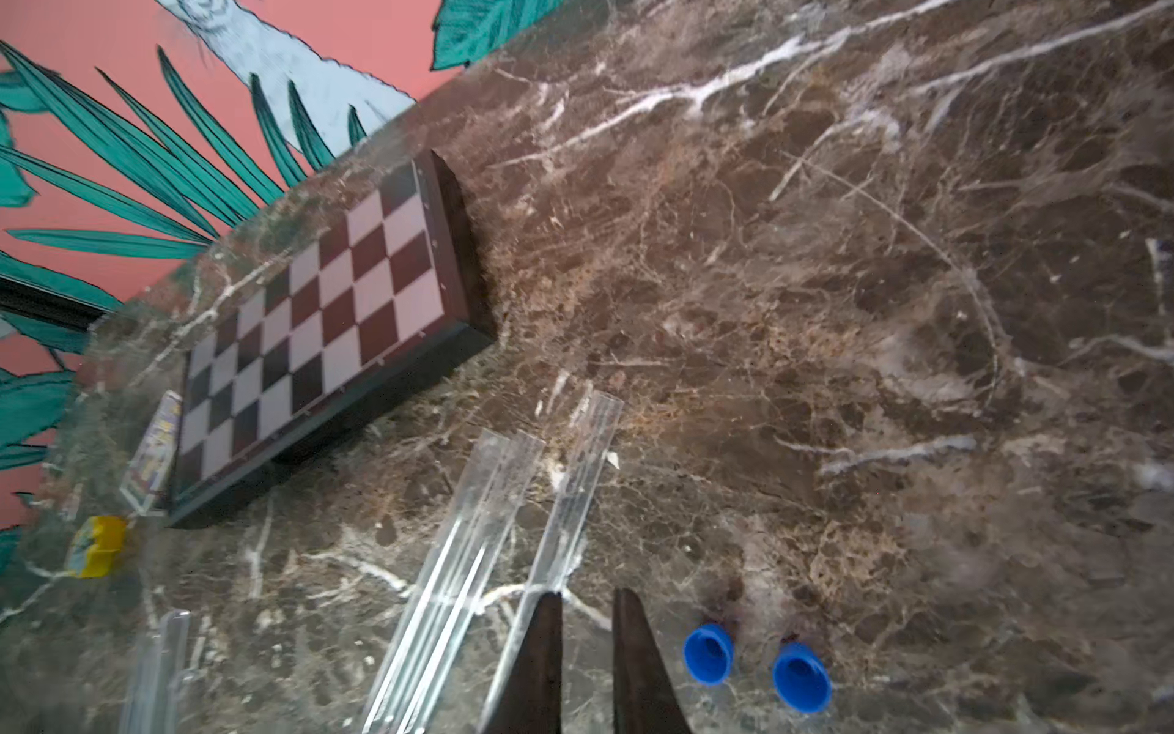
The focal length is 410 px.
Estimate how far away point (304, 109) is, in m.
0.398
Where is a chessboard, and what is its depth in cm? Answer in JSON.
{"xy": [364, 322], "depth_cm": 25.7}
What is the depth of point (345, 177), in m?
0.379
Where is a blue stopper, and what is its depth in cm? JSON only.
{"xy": [707, 646], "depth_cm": 14.7}
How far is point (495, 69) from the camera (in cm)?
32.3
